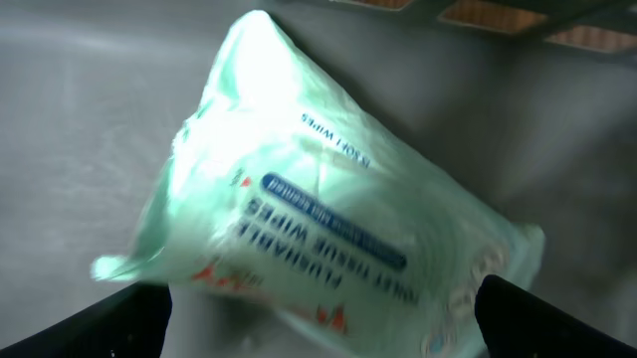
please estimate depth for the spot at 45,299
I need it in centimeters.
About 10.2 cm from the camera.
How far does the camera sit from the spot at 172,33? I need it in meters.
I'd say 0.090 m.
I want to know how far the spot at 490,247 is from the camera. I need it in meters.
Close to 0.110 m.
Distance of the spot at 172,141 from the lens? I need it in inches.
The camera is 3.9 in from the spot at 172,141.
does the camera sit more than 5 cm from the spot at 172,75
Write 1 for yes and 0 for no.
1
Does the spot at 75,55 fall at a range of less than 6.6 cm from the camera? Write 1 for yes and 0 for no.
0
